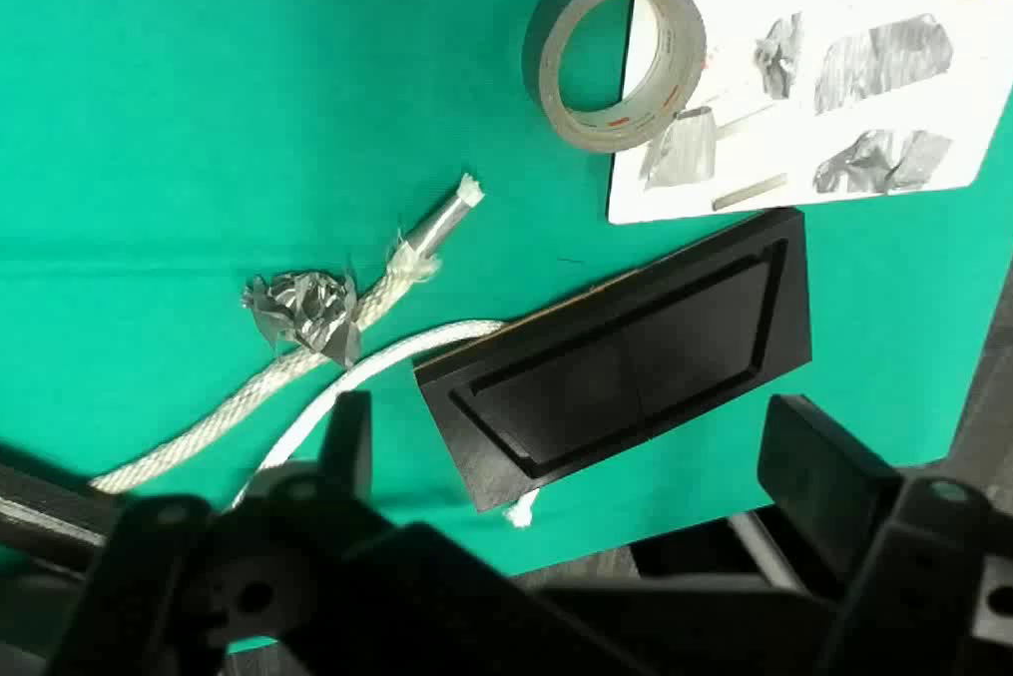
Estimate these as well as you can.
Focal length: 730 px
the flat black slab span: 12.2 inches
